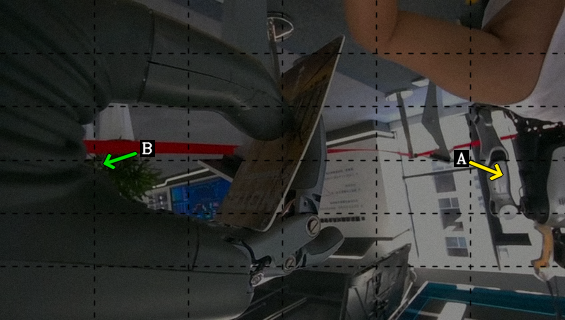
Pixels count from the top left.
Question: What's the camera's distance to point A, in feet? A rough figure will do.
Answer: 5 feet

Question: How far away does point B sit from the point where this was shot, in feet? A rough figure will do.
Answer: 8 feet

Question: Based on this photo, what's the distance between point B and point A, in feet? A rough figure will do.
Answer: 10 feet

